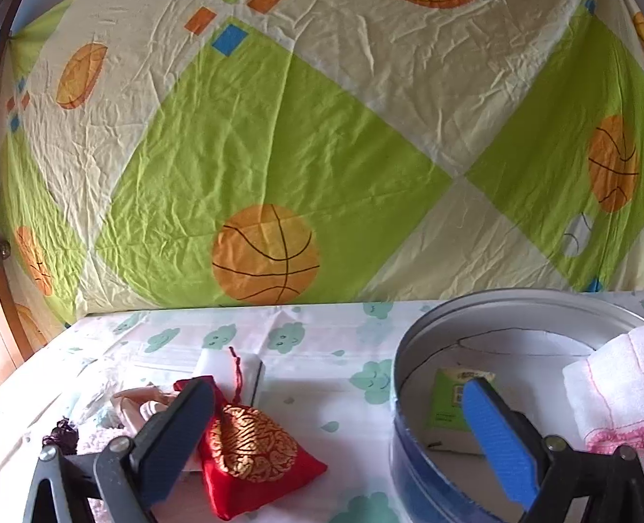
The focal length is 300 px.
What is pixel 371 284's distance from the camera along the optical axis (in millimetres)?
398

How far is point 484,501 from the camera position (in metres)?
0.113

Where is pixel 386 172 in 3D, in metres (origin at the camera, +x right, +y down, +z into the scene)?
(0.072, -0.103, 0.326)

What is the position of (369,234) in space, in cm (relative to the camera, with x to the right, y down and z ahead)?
(5.7, -3.4, 36.2)

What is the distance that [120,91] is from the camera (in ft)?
1.019

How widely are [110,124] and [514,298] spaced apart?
0.565 metres

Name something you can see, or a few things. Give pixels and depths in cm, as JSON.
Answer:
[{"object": "round blue tin", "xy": [423, 488], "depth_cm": 10.3}, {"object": "green packet", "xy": [449, 400], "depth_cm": 17.0}]

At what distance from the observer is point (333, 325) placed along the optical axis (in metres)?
0.362

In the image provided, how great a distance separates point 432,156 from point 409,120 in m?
0.049

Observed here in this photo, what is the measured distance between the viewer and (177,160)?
1.109ft

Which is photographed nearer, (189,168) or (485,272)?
(189,168)

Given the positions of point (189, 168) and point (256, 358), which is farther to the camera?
point (189, 168)

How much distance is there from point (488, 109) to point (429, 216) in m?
0.159

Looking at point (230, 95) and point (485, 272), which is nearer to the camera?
point (230, 95)

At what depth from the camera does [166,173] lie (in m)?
0.345

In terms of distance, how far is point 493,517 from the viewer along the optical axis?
0.208ft

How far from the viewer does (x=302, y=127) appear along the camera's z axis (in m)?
0.315

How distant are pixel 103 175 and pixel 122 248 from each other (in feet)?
0.392
